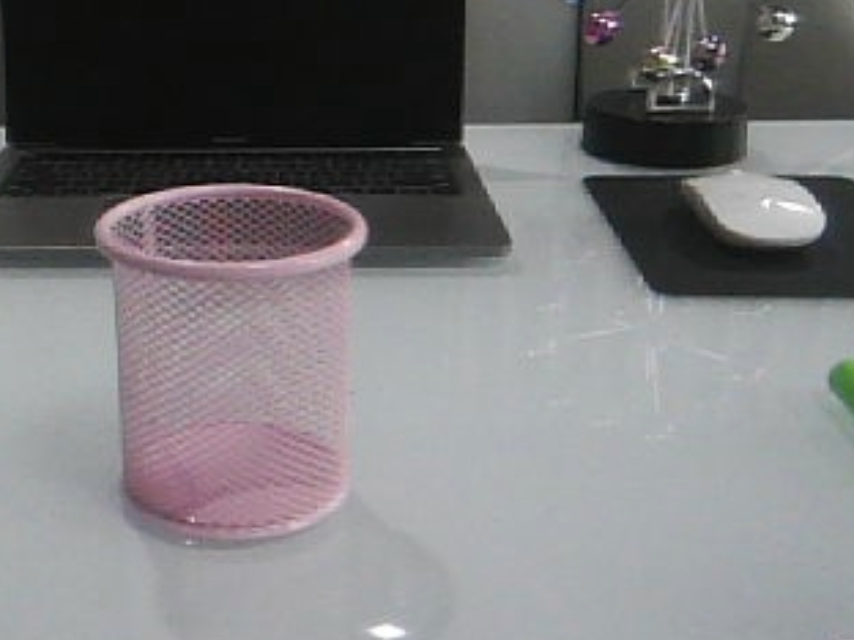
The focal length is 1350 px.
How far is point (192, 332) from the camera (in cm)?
42.1
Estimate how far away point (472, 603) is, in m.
0.420
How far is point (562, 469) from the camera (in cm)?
50.1
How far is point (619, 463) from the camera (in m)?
0.502
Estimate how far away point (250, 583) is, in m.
0.432
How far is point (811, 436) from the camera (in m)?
0.526
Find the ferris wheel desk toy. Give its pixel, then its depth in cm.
(663, 110), 87.5 cm
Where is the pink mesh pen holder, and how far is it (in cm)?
(234, 294), 41.3 cm
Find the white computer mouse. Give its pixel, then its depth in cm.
(737, 206), 70.6 cm
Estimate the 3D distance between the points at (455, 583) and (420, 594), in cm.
1.4
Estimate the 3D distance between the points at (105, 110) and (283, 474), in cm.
49.8
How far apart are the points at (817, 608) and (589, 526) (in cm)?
7.8
